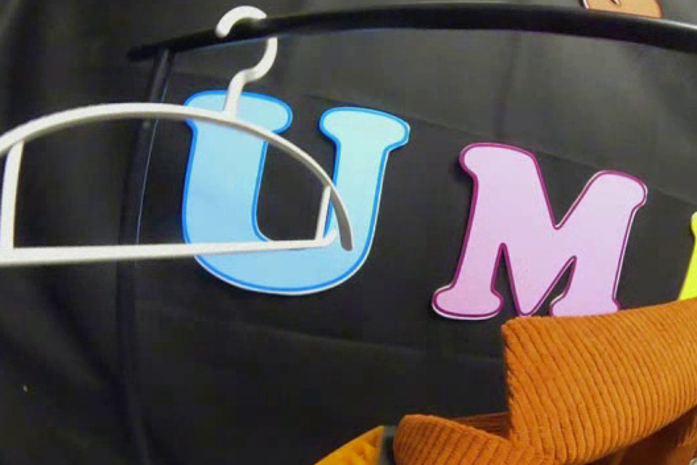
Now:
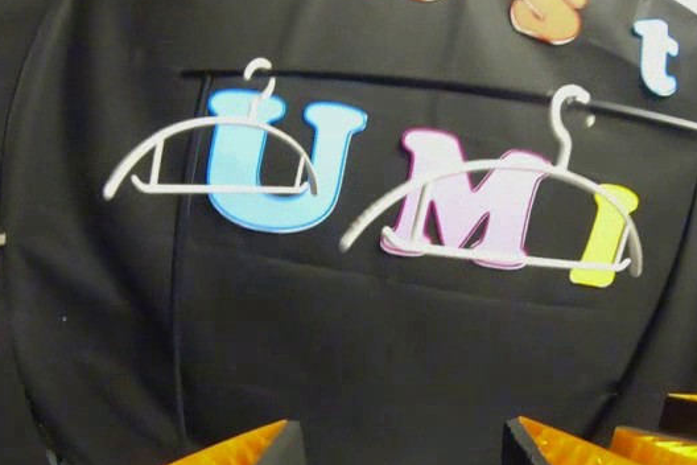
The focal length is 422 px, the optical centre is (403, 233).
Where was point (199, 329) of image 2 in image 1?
[187, 417]
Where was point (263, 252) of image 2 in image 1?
[270, 321]
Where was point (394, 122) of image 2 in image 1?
[446, 135]
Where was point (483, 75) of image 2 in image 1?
[558, 73]
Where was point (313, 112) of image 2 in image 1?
[333, 121]
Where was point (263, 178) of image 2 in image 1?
[264, 217]
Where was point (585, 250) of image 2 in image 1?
[679, 296]
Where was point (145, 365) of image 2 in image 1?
[125, 451]
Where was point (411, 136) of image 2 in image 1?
[472, 154]
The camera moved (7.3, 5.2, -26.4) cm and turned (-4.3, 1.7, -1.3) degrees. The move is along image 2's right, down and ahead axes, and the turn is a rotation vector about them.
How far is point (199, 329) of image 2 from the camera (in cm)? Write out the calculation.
Match in image 1: (187, 417)
Lens distortion: too large to triangulate
Depth by eye ≈ 86.4 cm
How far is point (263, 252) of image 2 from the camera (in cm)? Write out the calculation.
Match in image 1: (270, 321)
Lens distortion: too large to triangulate
Depth by eye ≈ 84.9 cm
